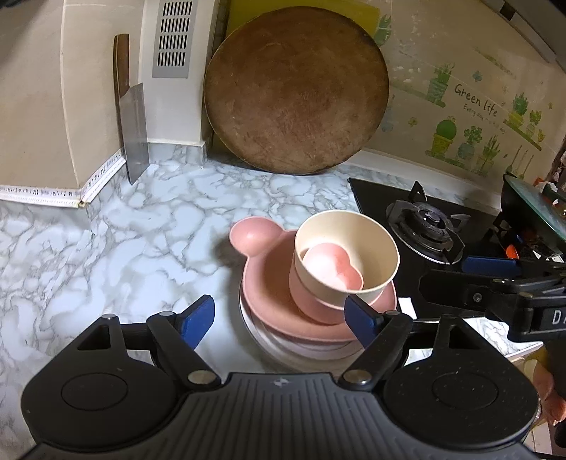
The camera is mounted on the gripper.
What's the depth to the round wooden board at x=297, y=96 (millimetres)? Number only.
473
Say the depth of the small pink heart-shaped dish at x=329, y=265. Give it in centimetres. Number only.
30.8
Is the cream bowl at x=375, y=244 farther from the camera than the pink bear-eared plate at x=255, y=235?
no
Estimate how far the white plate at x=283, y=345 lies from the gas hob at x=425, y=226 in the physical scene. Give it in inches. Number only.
15.1
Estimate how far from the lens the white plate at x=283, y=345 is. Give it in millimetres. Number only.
271
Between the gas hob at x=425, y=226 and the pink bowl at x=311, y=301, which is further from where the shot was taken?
gas hob
